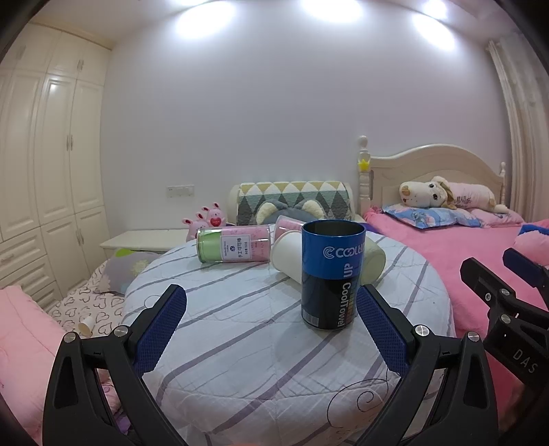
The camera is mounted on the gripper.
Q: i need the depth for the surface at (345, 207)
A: 117.2 centimetres
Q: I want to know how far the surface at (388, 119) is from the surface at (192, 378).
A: 161.9 centimetres
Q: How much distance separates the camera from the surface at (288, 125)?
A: 127.7 centimetres
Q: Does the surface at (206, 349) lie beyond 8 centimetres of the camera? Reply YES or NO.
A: YES
